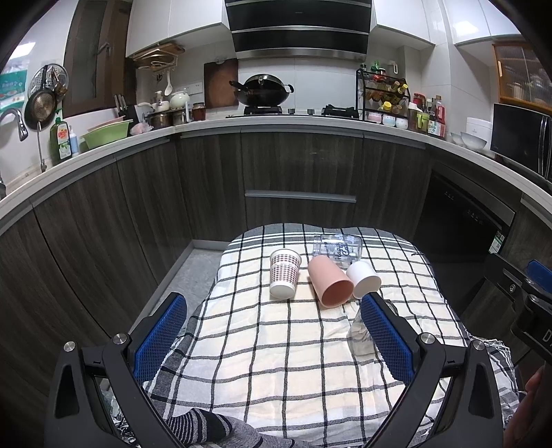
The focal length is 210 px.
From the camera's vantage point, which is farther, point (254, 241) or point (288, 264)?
point (254, 241)

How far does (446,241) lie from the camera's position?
725 mm

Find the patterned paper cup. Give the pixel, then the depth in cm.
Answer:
(283, 273), 42.0 cm

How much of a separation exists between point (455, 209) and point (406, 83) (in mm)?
903

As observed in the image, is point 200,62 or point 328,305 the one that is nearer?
point 328,305

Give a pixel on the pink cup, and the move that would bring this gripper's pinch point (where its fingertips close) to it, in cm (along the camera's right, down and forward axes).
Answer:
(329, 281), offset (10.5, 5.4, 25.2)

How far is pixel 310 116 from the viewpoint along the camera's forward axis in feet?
2.76

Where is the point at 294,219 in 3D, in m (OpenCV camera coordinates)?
(0.114, -0.082, 1.151)

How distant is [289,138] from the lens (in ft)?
3.04

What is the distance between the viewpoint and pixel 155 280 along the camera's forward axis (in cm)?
93.9

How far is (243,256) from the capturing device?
558 mm

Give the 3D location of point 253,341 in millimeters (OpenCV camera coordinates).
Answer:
(-36, 191, 342)

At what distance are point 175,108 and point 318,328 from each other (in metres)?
1.60

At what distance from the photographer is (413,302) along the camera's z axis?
0.39 meters

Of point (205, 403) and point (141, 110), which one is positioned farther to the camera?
point (141, 110)

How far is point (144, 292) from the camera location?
84.1 cm

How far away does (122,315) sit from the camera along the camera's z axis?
2.227 ft

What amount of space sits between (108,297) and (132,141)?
626 mm

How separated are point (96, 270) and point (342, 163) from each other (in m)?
1.15
